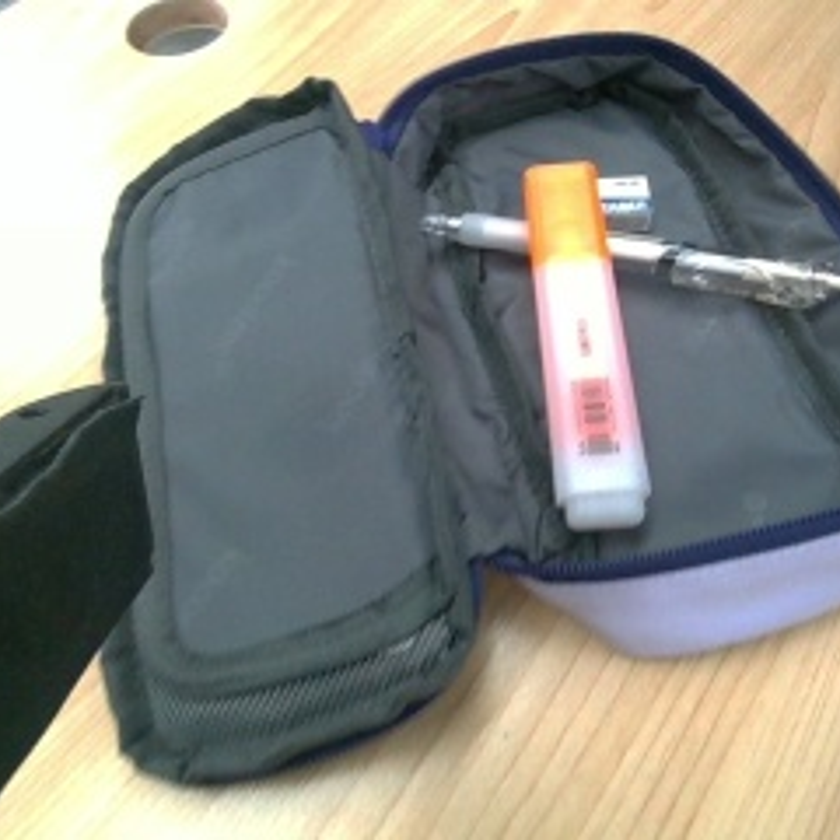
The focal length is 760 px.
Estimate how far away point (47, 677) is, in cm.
7.1
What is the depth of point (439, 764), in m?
0.20
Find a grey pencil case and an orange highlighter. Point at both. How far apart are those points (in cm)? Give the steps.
Grey pencil case: pixel (292, 435), depth ≈ 21.6 cm
Orange highlighter: pixel (586, 351), depth ≈ 21.8 cm
Gap in the image plane ≈ 8.7 cm
Depth gap = 21.8 - 21.6 = 0.2 cm
Straight-line distance = sqrt(gap in the image plane^2 + depth gap^2) = sqrt(8.7^2 + 0.2^2) = 8.7 cm
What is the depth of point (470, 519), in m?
0.20
